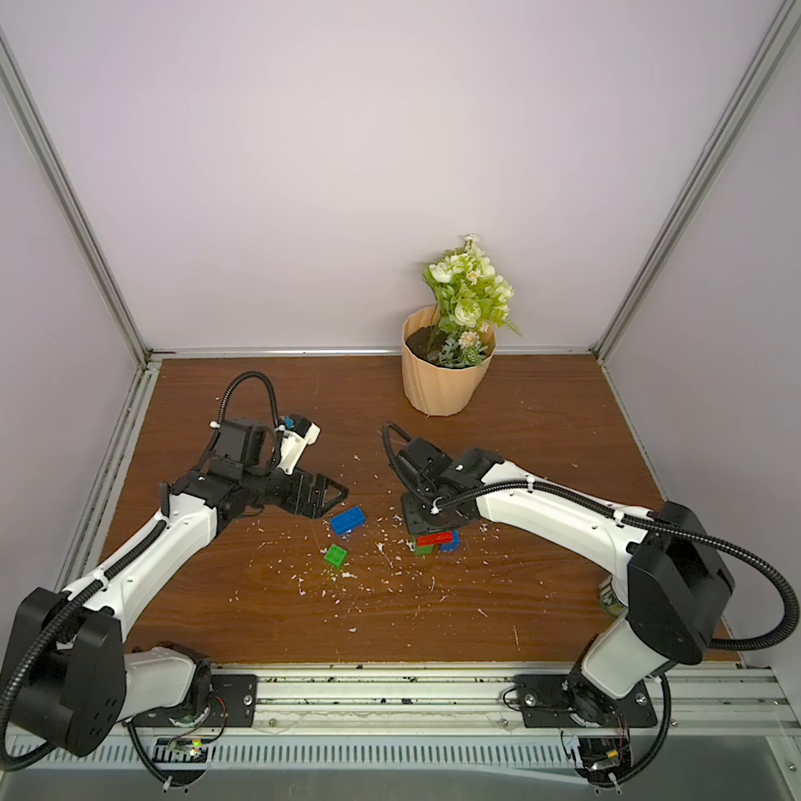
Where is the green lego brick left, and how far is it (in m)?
(336, 555), 0.884 m
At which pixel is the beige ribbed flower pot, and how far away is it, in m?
(434, 390), 1.003 m
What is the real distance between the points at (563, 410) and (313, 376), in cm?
60.0
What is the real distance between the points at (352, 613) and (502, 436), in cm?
49.8
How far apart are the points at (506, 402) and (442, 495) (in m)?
0.586
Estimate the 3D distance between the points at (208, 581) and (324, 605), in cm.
21.5
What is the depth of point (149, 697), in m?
0.563
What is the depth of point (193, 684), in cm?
65.3
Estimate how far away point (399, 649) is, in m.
0.801
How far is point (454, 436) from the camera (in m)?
1.082
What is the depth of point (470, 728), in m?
0.733
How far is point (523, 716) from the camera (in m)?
0.735
